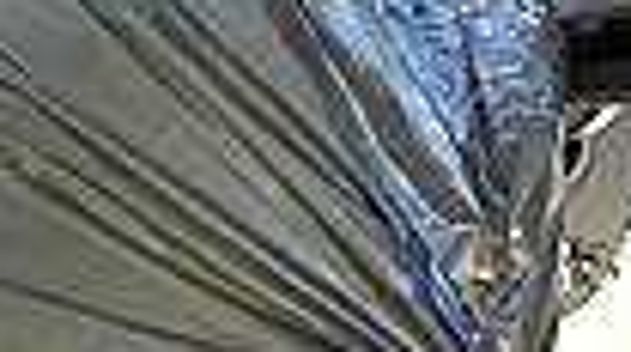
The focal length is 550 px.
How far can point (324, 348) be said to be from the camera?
11.9cm

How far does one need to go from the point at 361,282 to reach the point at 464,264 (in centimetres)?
2.5

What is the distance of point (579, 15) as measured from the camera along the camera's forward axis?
23.7 centimetres

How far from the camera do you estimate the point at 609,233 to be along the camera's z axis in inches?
20.48

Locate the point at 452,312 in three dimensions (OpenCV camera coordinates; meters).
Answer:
(0.030, 0.030, 0.119)

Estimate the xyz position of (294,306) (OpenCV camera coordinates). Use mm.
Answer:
(-4, 28, 122)

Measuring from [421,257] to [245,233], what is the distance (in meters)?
0.040

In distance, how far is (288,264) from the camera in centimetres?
12.3

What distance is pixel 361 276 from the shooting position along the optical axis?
121 mm

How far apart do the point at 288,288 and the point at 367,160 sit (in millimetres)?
34

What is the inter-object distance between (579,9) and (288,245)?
0.634ft

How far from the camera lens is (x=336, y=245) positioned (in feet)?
0.405

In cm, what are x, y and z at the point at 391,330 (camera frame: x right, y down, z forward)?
(1.6, 3.3, 11.7)

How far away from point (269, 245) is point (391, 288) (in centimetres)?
2.8

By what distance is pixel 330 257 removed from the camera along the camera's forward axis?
0.123 meters

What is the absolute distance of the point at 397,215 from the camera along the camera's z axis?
126 mm

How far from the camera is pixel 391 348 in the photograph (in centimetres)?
11.7
